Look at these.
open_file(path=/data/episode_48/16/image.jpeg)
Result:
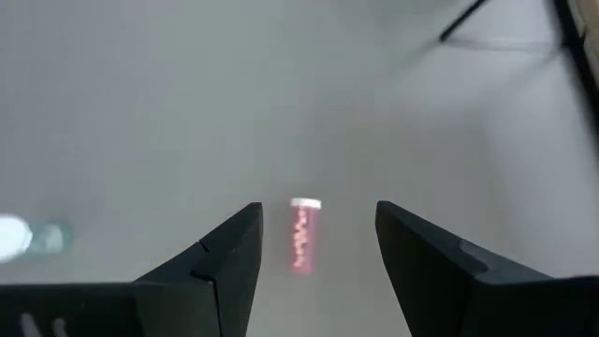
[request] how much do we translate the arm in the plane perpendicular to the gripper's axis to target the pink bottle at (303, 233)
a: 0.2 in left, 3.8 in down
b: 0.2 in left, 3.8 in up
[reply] a
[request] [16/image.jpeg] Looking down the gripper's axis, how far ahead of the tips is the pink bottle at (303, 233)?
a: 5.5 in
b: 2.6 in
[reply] a
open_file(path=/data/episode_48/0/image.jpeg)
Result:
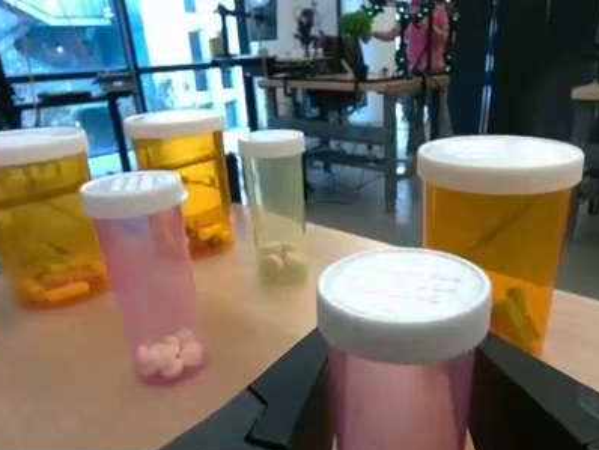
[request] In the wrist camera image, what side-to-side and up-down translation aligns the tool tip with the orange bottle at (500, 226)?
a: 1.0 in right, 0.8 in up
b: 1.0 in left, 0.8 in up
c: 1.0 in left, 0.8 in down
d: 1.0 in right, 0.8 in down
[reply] a
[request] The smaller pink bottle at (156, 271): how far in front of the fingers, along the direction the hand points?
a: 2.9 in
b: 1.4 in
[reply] b
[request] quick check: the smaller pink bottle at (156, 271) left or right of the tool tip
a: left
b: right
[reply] a
